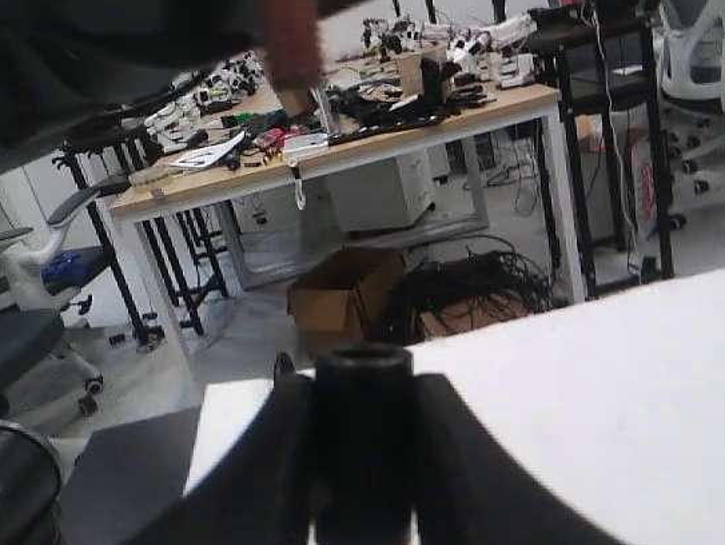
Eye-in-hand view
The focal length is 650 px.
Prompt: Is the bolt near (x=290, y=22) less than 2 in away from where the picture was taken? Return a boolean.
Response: false

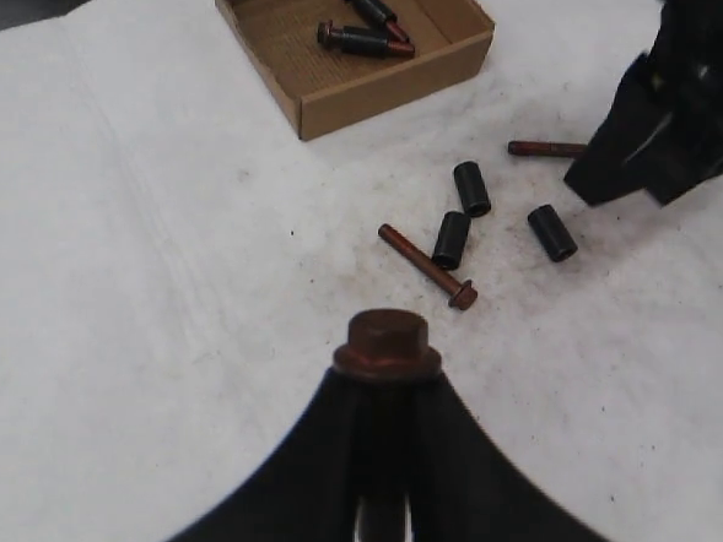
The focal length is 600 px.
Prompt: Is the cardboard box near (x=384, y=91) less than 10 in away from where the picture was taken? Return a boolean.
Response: false

